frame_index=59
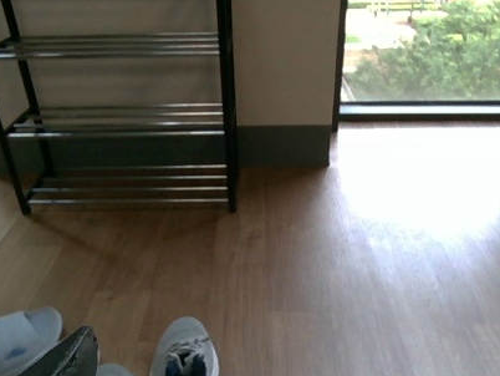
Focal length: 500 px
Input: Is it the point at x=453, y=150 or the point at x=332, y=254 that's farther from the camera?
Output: The point at x=453, y=150.
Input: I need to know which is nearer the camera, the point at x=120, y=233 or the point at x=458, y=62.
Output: The point at x=120, y=233.
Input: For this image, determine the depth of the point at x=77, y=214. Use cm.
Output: Approx. 115.1 cm.
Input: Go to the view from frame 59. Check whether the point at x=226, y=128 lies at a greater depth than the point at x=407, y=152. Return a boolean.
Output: False
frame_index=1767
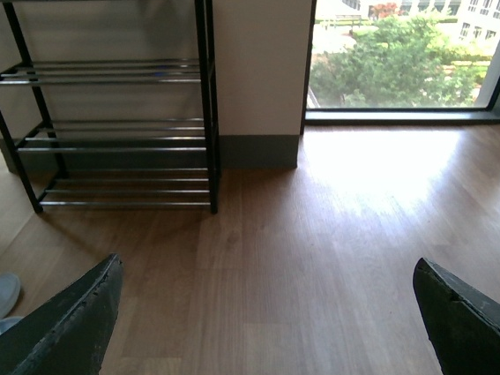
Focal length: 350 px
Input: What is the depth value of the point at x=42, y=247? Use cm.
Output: Approx. 81.8 cm.
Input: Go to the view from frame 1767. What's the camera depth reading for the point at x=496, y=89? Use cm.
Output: Approx. 151.3 cm.
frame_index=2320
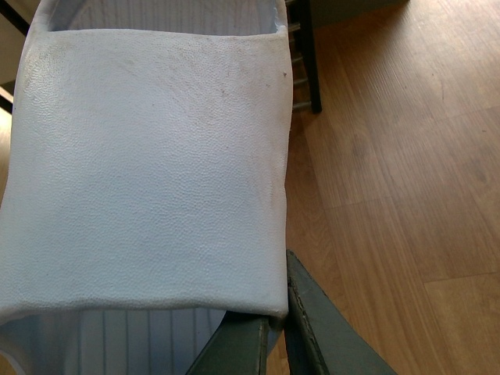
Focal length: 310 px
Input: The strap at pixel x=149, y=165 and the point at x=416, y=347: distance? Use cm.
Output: Approx. 50.6 cm.
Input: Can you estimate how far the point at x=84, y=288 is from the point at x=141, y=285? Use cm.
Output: Approx. 1.2 cm.
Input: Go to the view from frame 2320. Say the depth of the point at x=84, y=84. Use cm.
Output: Approx. 8.3 cm.
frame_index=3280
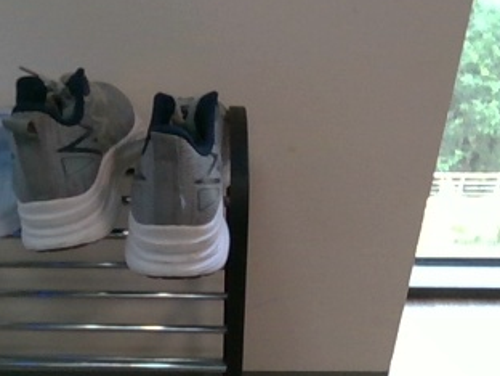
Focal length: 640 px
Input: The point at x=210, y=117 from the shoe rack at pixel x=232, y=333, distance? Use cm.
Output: Approx. 20.6 cm.
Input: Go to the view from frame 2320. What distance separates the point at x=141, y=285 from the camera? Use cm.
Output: Approx. 6.4 cm.
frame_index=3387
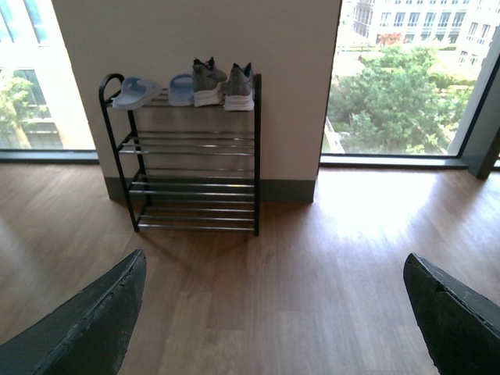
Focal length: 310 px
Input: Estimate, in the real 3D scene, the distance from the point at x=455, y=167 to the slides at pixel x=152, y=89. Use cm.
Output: Approx. 151.3 cm.
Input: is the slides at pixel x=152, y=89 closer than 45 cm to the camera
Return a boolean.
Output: False
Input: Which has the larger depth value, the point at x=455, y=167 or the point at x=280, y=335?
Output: The point at x=455, y=167.
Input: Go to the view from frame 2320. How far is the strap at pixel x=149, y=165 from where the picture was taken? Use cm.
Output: Approx. 7.3 cm.
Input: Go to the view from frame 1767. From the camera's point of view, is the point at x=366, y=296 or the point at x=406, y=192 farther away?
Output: The point at x=406, y=192.
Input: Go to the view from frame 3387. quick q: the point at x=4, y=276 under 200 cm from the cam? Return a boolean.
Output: True
